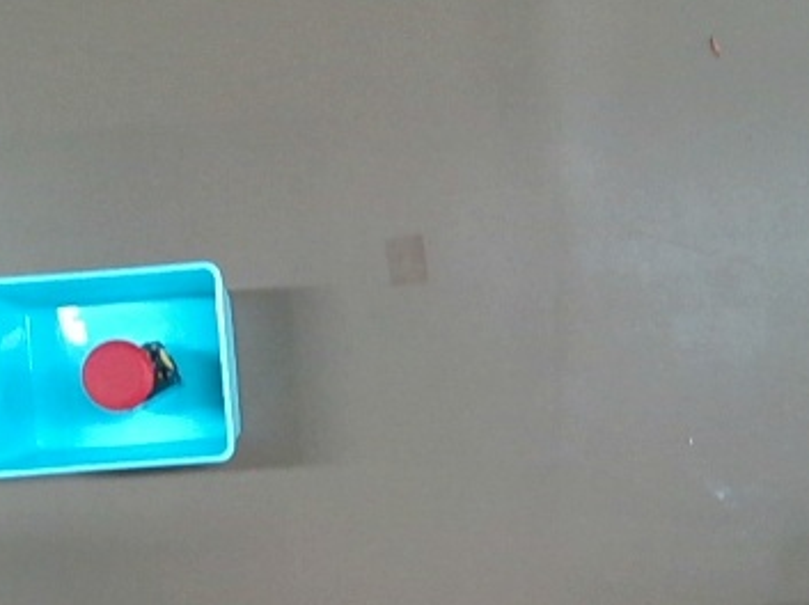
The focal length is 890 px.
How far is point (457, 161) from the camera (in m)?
0.54
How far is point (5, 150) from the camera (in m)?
0.54
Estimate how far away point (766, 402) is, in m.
0.55
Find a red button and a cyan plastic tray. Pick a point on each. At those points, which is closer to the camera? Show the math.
Red button: at (120, 379), depth ≈ 47.4 cm
Cyan plastic tray: at (28, 326), depth ≈ 54.5 cm
Depths: 47.4 < 54.5
Closer to the camera: red button
